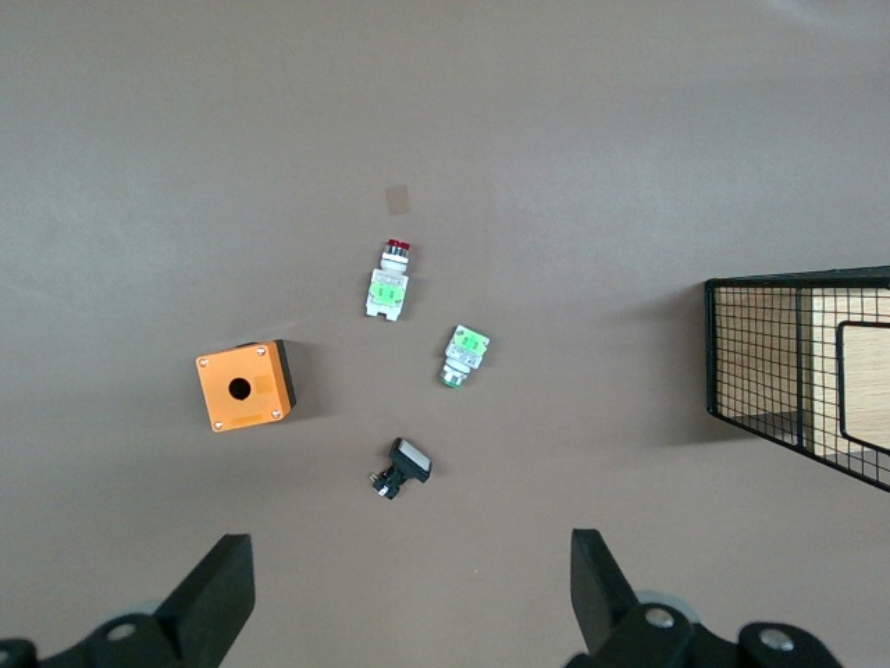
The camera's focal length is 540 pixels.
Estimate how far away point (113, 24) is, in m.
0.54
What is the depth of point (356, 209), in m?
0.58
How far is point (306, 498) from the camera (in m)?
0.61
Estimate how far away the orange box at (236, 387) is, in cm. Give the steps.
Actual size: about 8.2 cm
Edge pixels: (205, 395), (289, 376)
Apparent size = sqrt((289 - 205)^2 + (395 - 376)^2) = 86 px
Depth = focal length * actual size / apparent size = 540 * 8.2 / 86 = 51.5 cm
